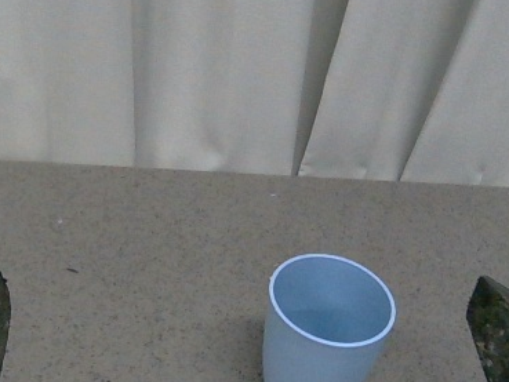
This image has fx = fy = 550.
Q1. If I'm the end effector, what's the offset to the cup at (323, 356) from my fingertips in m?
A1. right by 0.073 metres; down by 0.174 metres; forward by 0.152 metres

